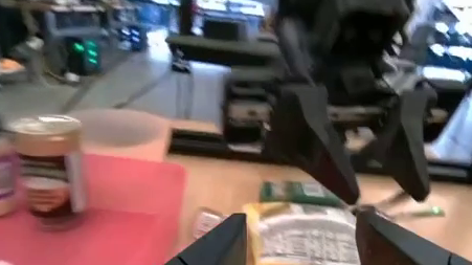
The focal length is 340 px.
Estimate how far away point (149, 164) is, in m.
0.39
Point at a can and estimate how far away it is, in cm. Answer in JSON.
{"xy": [47, 134], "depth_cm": 32.2}
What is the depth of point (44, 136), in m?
0.32
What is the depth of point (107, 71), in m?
4.48
